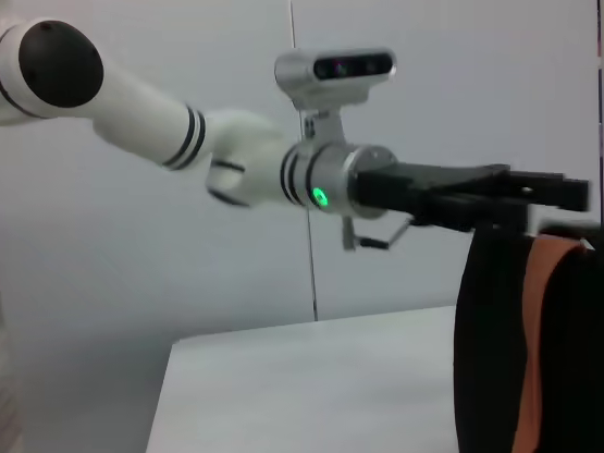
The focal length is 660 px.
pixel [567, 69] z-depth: 864 millimeters
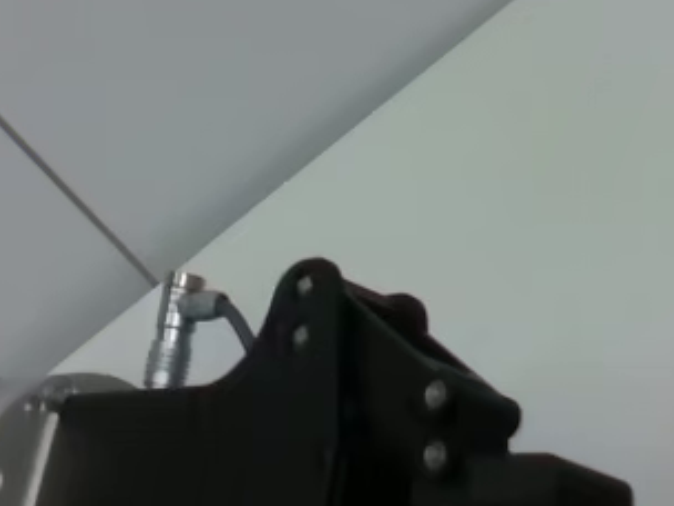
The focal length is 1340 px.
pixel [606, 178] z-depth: 614 millimeters
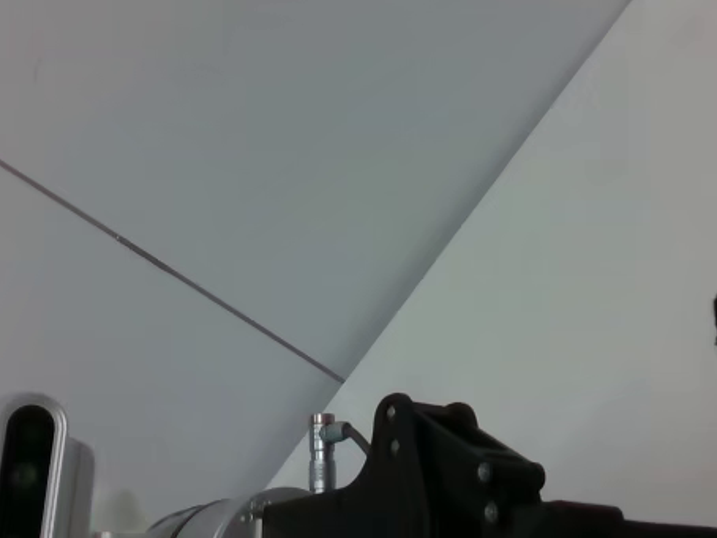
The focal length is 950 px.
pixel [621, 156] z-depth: 679 millimeters
